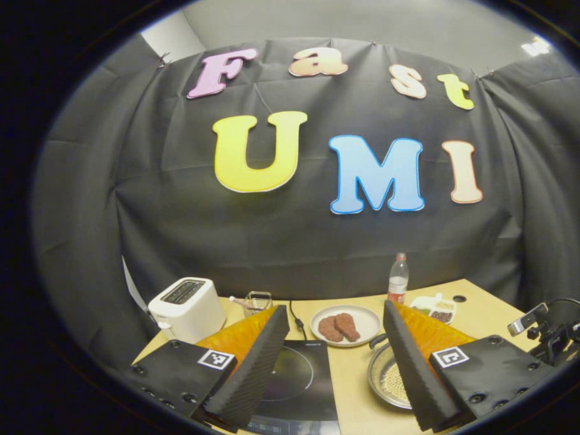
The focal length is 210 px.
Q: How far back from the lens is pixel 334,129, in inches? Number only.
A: 25.4
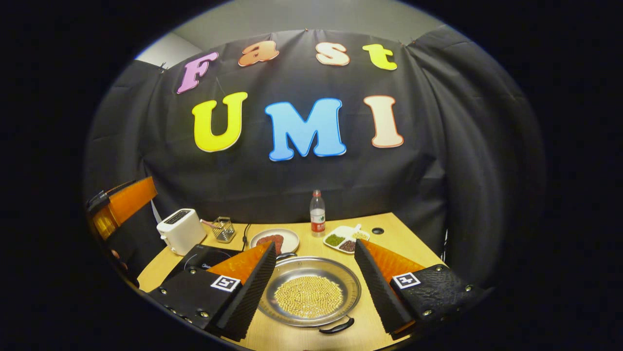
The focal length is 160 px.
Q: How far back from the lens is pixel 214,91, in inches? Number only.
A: 22.0
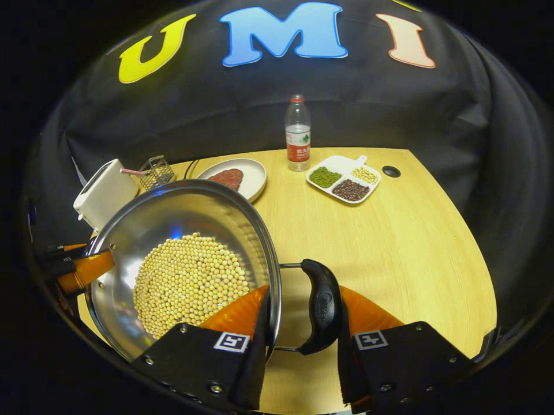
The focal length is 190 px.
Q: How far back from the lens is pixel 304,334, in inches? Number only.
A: 7.8
